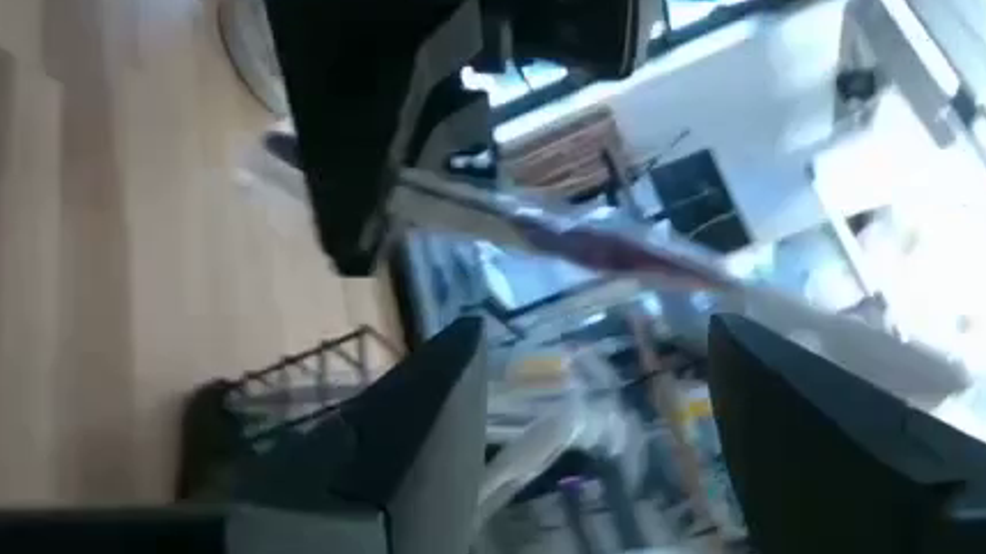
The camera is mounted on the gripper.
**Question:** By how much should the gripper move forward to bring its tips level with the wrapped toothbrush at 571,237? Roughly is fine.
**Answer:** Ignoring sideways offset, the wrapped toothbrush at 571,237 is ahead of the fingertips along the tool axis by 3 inches.

